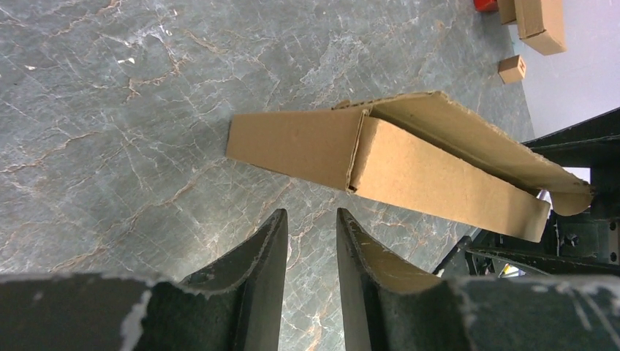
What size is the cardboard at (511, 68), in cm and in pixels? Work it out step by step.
Physical size ~ 4.0 cm
Endpoints: (508, 59), (516, 81)
Size in the image = sqrt((516 - 508)**2 + (81 - 59)**2) = 23 px
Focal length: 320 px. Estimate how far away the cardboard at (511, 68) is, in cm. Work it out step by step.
Distance = focal length * physical size / size in the image = 320 * 4.0 / 23 = 55.7 cm
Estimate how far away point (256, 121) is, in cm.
18.9
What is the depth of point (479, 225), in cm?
16.9
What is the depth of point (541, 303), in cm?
3.1
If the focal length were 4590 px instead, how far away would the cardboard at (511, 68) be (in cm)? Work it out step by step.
Distance = focal length * physical size / size in the image = 4590 * 4.0 / 23 = 798.3 cm
